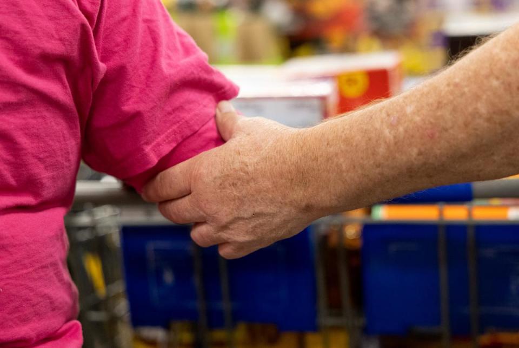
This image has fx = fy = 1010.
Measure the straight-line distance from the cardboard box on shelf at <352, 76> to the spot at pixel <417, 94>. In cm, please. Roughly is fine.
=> 60
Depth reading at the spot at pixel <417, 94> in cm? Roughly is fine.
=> 105
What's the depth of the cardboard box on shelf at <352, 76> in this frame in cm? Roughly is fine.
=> 165
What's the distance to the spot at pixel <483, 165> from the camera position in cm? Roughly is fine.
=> 105
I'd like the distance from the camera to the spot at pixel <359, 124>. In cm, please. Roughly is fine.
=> 108
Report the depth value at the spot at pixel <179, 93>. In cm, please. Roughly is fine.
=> 120
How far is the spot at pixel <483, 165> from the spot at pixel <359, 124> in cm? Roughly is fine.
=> 14
